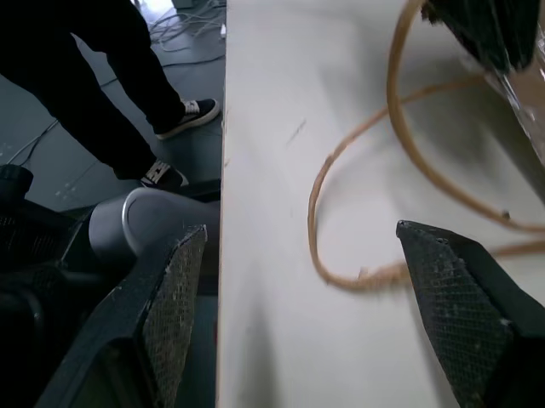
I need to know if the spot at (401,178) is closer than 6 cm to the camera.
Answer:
no
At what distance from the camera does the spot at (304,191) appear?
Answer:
16.7 cm
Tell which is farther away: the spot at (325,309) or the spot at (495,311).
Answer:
the spot at (325,309)
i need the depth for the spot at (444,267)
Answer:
7.6 cm
